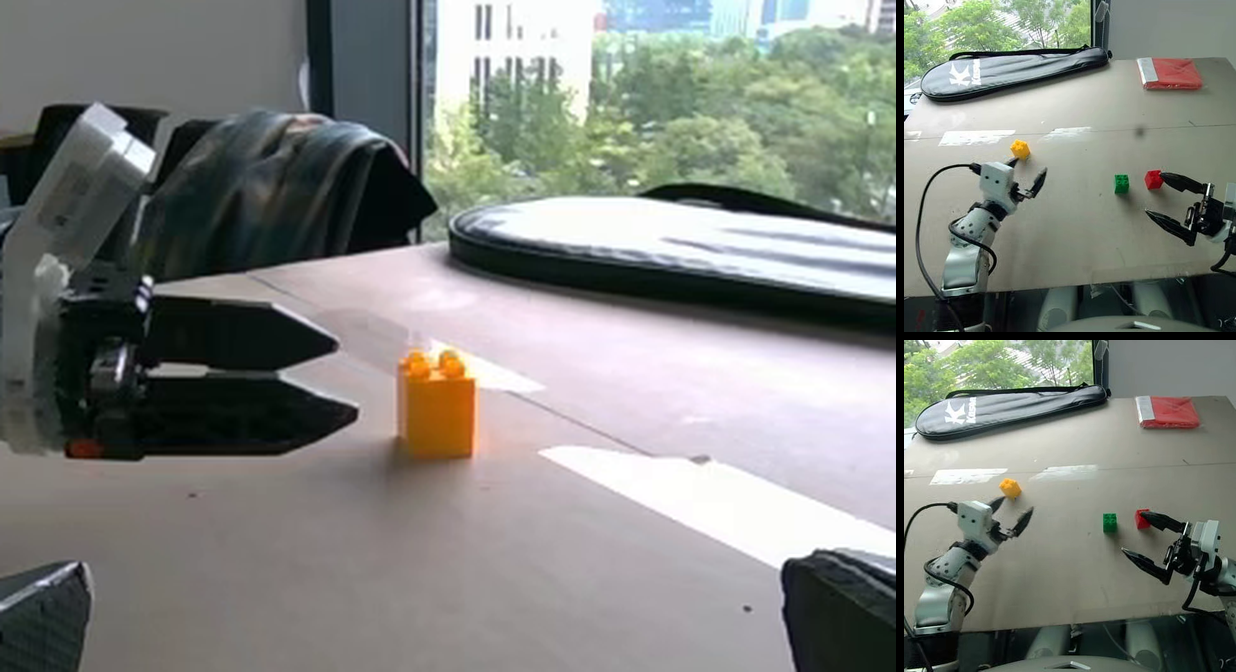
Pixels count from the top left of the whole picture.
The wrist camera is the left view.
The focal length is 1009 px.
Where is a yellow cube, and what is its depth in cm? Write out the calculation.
Position in the image: (437, 404)
Edges: (399, 404), (476, 404)
Size in the image = 476 - 399 = 77 px
Actual size ~ 3.3 cm
Depth = focal length * actual size / size in the image = 1009 * 3.3 / 77 = 43.2 cm
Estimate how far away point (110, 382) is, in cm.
32.4
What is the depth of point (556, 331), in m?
0.621
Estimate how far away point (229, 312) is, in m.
0.362
